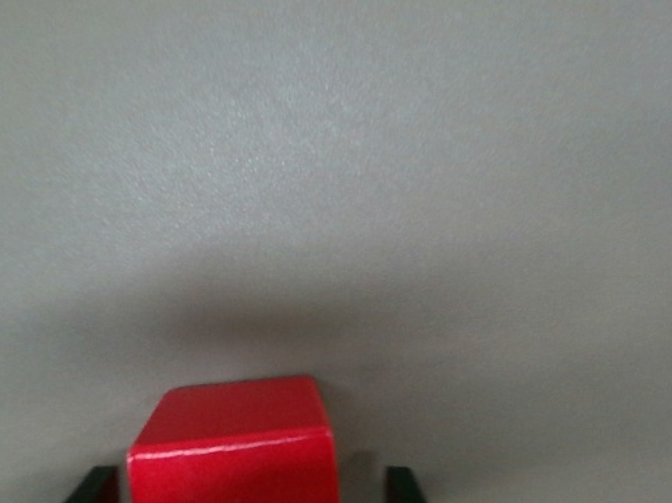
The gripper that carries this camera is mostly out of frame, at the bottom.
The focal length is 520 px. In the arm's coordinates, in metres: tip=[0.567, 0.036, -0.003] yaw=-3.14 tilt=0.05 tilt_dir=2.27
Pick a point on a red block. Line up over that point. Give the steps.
Red block: pixel (231, 459)
Going straight down, the gripper lands at: (252, 484)
Error right in the image ~ -0.003 m
Error up in the image ~ 0.027 m
Image right, in the arm's axes = (cos(yaw), sin(yaw)) = (cos(-3.14), sin(-3.14)) = (-1.000, -0.002)
Image up, in the arm's axes = (-sin(yaw), cos(yaw)) = (0.002, -1.000)
Move = error right * image right + error up * image up = -0.003 * (-1.000, -0.002) + 0.027 * (0.002, -1.000) = (0.003, -0.027) m
New position = tip + move = (0.567, 0.036) + (0.003, -0.027) = (0.570, 0.009) m
Length of the move = sqrt(0.003**2 + (-0.027)**2) = 0.027 m
Lined up already (within 0.02 m)? 0.027 >= 0.02, so no
